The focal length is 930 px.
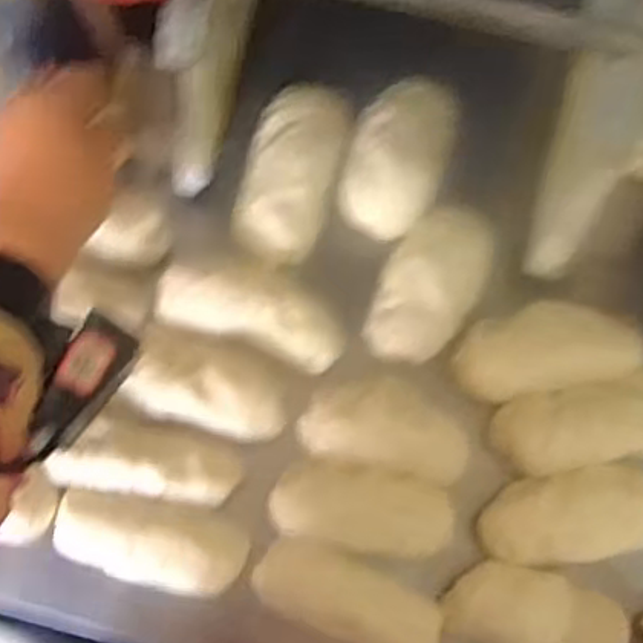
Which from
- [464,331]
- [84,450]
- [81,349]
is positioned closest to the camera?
[81,349]

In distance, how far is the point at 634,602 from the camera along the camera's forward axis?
578 millimetres

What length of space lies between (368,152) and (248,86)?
99 millimetres

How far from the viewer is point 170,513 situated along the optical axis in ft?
1.727

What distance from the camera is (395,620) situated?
20.86 inches

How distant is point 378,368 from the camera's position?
1.832ft

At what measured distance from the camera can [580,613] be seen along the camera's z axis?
53.3cm

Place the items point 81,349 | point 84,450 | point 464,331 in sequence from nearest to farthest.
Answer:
1. point 81,349
2. point 84,450
3. point 464,331

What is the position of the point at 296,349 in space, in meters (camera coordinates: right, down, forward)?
(-0.016, 0.019, 0.555)

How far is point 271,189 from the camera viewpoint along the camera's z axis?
0.574m

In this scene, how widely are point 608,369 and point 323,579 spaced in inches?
8.06

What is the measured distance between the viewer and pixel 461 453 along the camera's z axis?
0.546 meters

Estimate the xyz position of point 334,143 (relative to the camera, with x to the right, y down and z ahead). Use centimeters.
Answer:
(0.6, -10.7, 60.0)

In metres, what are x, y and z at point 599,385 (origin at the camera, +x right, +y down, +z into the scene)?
(0.158, 0.040, 0.559)

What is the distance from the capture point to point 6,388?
15.67 inches

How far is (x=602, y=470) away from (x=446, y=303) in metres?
0.133

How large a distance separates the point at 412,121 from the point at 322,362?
0.514 feet

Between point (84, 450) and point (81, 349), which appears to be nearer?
point (81, 349)

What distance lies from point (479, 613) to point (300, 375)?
170 millimetres

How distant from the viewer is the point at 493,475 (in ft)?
1.899

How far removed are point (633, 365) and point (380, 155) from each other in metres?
0.193
